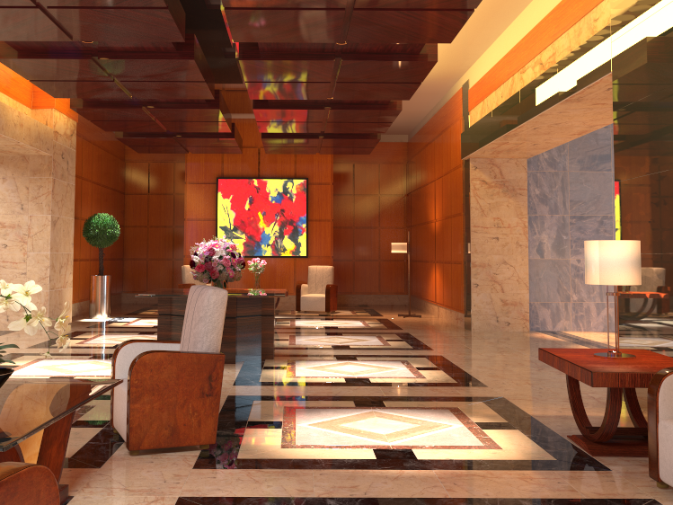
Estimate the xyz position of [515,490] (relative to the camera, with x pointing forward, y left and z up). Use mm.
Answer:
(4109, -889, -1181)

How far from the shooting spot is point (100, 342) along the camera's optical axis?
10.5 meters

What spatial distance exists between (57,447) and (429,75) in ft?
34.8

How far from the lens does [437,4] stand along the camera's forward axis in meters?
6.62

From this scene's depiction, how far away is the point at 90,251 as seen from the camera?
16.1 meters

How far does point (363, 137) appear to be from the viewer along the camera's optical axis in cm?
1434

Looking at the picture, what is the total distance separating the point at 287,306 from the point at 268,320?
8274 mm

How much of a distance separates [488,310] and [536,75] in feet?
15.1

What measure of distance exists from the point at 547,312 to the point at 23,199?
8496 millimetres

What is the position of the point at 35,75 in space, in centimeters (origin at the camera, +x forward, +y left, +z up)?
(917, 357, 209)

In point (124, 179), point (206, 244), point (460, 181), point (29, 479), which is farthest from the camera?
point (124, 179)

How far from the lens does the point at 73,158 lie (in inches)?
533

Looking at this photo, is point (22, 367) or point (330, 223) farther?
point (330, 223)

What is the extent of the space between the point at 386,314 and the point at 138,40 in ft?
32.1

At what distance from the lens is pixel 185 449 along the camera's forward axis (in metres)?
4.82

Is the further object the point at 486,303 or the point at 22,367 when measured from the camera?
the point at 486,303

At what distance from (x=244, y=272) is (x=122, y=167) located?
4390mm

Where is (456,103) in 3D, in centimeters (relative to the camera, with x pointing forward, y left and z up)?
(1370, -206, 257)

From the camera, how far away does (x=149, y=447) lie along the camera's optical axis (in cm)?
464

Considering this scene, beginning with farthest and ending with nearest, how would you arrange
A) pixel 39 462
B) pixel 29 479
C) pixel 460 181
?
1. pixel 460 181
2. pixel 39 462
3. pixel 29 479

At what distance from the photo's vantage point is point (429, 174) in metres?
16.2

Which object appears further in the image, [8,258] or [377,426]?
[8,258]

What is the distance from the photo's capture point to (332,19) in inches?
276
